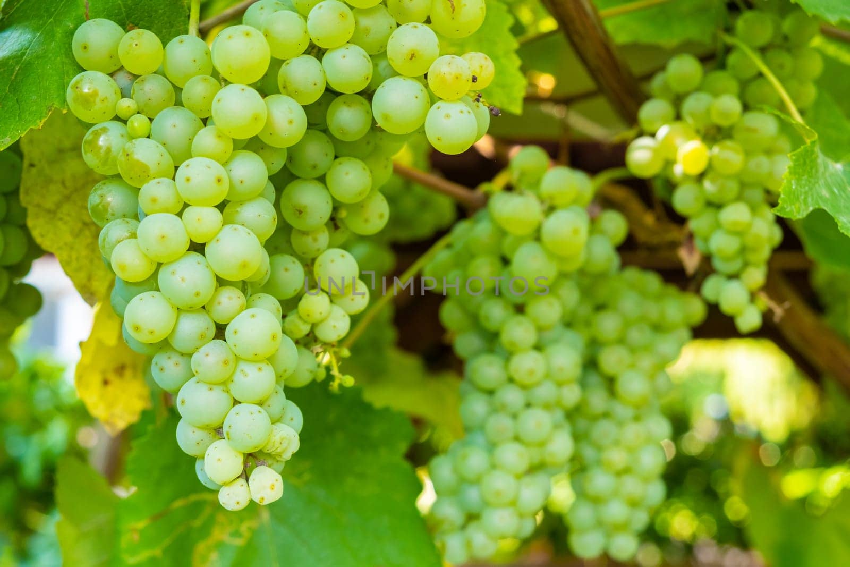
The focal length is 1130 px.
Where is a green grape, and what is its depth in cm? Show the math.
Location: (240, 54)
Opposite edges: (228, 28), (255, 82)
Size in the image = sqrt((255 - 228)^2 + (82 - 28)^2) = 60 px
Physical size: about 1.6 cm
Depth = focal length * physical size / size in the image = 1130 * 1.6 / 60 = 30.1 cm
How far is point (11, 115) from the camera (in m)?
0.324
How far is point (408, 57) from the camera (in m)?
0.306
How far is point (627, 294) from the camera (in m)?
0.449
